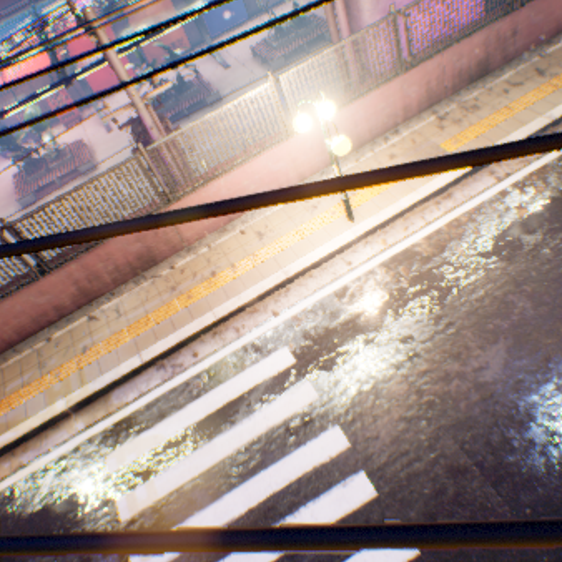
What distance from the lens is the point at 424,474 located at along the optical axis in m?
6.58

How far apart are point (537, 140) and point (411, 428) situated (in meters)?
6.35

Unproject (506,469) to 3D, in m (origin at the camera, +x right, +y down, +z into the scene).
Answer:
(2.60, 2.17, 6.37)

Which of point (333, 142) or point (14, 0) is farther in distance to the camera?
point (14, 0)

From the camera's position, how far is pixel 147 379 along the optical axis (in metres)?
8.69

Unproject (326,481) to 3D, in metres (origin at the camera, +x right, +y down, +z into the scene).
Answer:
(0.56, 2.51, 6.87)

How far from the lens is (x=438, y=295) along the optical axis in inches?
320

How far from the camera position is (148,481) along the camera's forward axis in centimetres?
756

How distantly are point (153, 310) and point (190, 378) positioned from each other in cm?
159

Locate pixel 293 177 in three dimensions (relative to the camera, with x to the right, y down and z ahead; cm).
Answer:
(23, -204, 1023)

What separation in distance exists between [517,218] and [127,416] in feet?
22.8

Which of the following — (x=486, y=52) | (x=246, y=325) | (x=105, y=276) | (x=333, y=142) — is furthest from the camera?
(x=486, y=52)

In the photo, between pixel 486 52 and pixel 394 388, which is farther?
pixel 486 52

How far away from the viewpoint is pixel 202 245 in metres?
10.1

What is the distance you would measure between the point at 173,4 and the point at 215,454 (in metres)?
28.1

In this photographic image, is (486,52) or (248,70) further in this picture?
(248,70)

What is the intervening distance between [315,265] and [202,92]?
19598 millimetres

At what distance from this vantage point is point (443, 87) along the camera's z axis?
10.5 metres

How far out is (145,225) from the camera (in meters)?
1.32

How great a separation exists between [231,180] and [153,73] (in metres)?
6.22

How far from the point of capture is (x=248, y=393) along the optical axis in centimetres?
800

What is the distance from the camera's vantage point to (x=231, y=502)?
703cm

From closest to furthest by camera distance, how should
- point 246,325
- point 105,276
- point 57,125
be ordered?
point 246,325
point 105,276
point 57,125
